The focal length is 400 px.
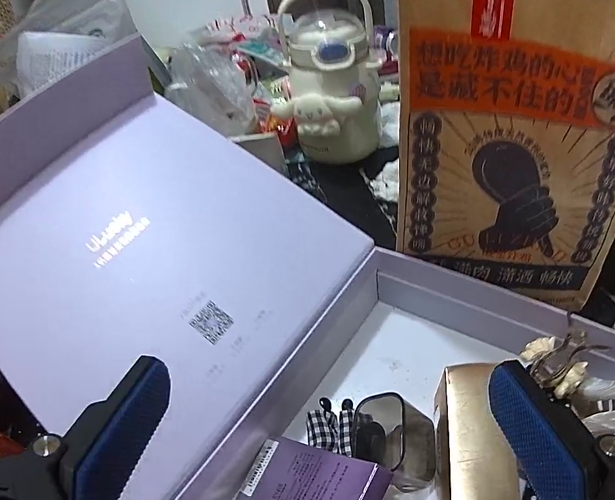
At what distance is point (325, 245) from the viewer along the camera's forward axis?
0.253m

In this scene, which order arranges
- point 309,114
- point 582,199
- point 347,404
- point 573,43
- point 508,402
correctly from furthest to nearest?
1. point 309,114
2. point 347,404
3. point 582,199
4. point 573,43
5. point 508,402

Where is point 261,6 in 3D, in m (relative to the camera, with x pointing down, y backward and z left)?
(-0.541, -0.767, 0.108)

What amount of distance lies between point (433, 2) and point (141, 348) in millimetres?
225

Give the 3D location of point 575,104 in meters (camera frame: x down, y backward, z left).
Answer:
(-0.074, -0.159, -0.135)

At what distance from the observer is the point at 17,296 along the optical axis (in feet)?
0.637

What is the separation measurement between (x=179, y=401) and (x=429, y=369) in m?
0.160

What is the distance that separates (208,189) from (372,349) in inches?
6.12

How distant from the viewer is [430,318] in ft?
0.893

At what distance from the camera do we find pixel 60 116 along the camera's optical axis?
0.768ft

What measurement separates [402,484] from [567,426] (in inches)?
6.06

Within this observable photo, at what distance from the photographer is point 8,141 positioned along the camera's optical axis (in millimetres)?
205

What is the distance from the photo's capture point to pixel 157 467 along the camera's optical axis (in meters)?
0.169

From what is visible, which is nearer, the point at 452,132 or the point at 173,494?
the point at 173,494

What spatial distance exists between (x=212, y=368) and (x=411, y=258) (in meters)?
0.139

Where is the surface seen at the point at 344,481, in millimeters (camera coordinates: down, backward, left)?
(105, -160, -16)

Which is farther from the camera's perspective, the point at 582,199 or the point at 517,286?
the point at 517,286

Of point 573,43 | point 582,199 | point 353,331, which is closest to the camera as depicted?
point 573,43

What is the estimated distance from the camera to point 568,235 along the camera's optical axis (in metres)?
0.211

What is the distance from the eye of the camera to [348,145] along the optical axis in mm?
402

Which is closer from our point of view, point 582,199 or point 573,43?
point 573,43

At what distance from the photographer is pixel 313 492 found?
16.6 centimetres

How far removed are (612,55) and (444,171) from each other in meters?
0.117
